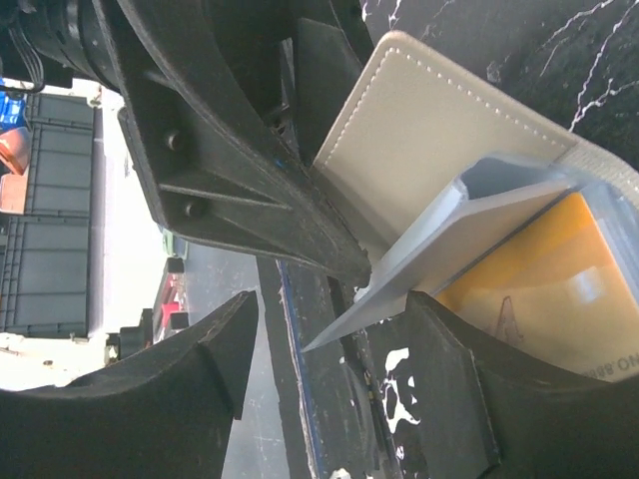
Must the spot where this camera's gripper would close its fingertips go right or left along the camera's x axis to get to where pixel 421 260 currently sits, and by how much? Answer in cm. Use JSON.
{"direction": "right", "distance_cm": 2.5}

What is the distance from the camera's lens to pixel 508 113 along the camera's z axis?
107mm

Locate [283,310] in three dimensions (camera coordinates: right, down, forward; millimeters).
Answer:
(-30, 60, 363)

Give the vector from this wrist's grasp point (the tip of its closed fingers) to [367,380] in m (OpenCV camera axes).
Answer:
(0.025, 0.064, 0.107)

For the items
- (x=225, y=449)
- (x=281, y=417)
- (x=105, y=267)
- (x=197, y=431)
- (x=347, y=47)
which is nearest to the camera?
(x=197, y=431)

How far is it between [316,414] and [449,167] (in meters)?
0.25

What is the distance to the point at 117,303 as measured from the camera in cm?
218.4

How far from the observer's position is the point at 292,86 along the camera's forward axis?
0.600 ft

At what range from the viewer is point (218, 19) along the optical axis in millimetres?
146

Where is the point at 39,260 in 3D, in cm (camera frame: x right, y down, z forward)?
(-136.1, 10.4, 214.1)

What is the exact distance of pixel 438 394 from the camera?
9.9 cm

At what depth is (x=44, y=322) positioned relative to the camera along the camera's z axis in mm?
2017

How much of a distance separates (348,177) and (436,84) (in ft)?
0.14

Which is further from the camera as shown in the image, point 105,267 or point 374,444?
point 105,267

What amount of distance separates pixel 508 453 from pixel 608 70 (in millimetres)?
127

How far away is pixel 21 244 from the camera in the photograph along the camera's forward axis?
7.051 ft

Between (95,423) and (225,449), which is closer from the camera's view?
(95,423)

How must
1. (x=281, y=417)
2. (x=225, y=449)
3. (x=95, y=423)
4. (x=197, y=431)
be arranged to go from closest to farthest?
1. (x=95, y=423)
2. (x=197, y=431)
3. (x=225, y=449)
4. (x=281, y=417)

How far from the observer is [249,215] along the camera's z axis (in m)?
0.16

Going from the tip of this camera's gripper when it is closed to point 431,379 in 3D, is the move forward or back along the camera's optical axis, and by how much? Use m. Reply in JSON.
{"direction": "back", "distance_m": 0.042}

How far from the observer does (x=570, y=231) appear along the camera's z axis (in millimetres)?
111

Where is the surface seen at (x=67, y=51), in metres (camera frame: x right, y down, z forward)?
(-0.093, -0.070, 0.163)

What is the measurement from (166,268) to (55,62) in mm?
691

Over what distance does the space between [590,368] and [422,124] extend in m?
0.08

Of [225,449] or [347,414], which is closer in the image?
[225,449]

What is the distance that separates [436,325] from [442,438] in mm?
25

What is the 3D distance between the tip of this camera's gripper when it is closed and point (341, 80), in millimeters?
85
